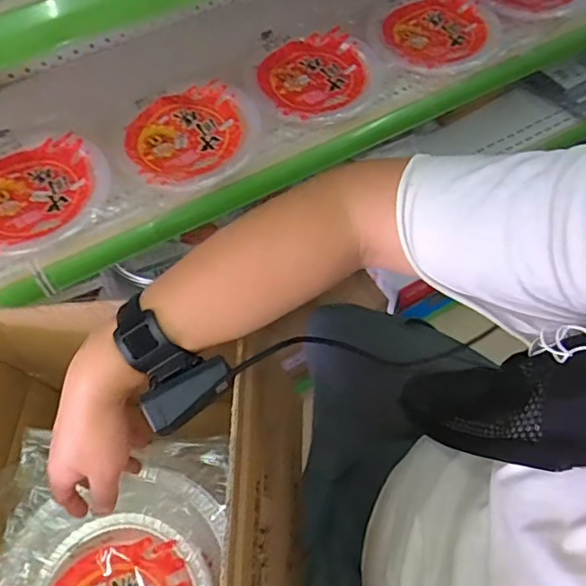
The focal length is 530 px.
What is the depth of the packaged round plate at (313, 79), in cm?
77.8
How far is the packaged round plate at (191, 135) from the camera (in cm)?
67.2
